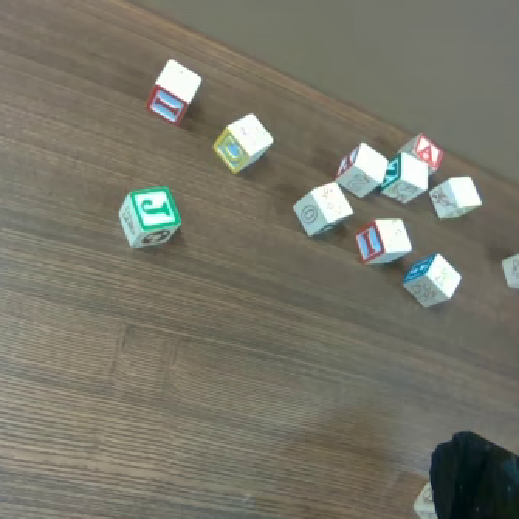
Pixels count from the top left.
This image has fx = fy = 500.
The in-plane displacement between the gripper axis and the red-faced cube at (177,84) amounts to 2 cm to the left and 4 cm up.
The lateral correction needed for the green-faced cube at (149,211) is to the left.
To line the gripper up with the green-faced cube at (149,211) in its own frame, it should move 4 cm to the left and 3 cm down.
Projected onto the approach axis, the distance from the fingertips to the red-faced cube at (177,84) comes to 34 cm.
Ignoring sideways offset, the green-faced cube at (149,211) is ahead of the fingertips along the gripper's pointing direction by 25 cm.
